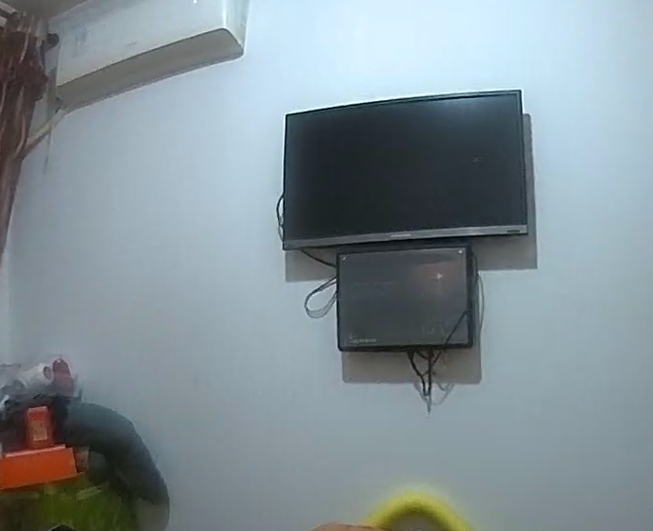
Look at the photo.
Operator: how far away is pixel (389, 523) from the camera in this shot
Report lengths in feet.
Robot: 5.3
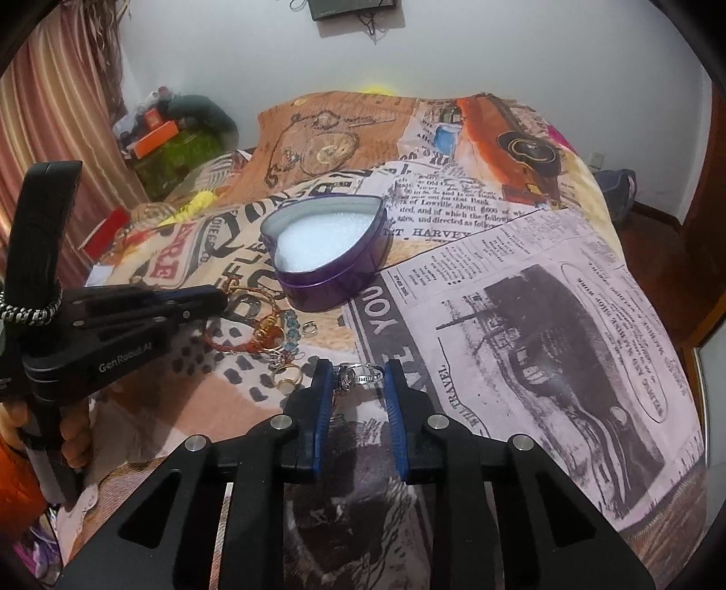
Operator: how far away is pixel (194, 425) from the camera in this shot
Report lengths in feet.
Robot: 0.4
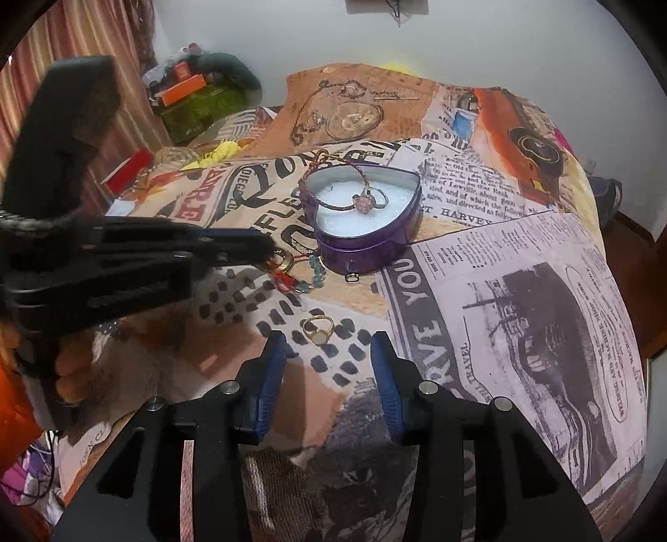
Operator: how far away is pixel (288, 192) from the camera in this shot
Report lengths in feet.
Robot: 0.8
